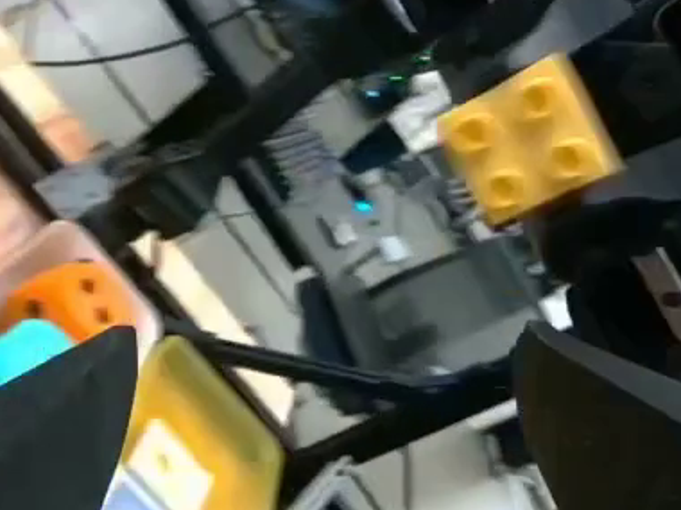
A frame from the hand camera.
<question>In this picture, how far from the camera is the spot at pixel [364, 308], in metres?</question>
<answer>2.213 m, roughly.</answer>
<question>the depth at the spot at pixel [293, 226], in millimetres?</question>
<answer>Somewhere near 1047 mm.</answer>
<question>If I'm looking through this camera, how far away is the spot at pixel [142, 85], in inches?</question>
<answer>Around 111.7 in.</answer>
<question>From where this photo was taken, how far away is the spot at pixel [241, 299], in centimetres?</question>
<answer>Maybe 246.7 cm.</answer>
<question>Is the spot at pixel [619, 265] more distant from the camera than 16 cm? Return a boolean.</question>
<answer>True</answer>
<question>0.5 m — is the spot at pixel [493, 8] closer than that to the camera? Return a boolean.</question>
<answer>True</answer>
